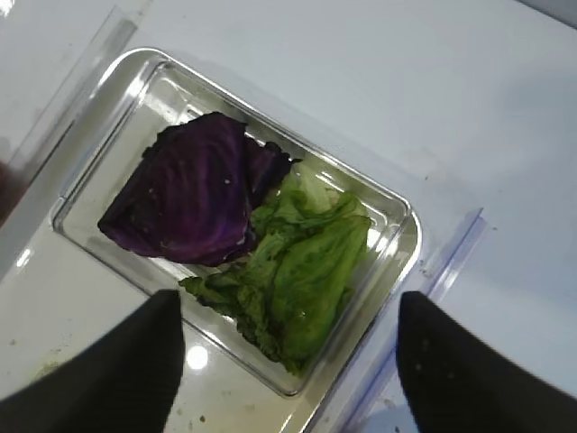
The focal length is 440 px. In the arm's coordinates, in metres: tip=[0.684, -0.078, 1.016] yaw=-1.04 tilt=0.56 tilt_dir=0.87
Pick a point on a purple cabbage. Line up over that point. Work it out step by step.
Purple cabbage: at (183, 207)
Going straight down, the gripper lands at: (338, 292)
Error right in the picture ≈ -0.098 m
Error up in the picture ≈ 0.052 m
Picture right, in the arm's axes = (cos(yaw), sin(yaw)) = (cos(-1.04), sin(-1.04)) = (0.506, -0.862)
Picture up, in the arm's axes = (-sin(yaw), cos(yaw)) = (0.862, 0.506)
Move = error right * picture right + error up * picture up = -0.098 * (0.506, -0.862) + 0.052 * (0.862, 0.506) = (-0.005, 0.111) m
Goal = tip + move = (0.684, -0.078) + (-0.005, 0.111) = (0.679, 0.033) m
Length of the move = sqrt((-0.005)^2 + 0.111^2) = 0.111 m
Already lined up (within 0.02 m)? 0.111 >= 0.02, so no
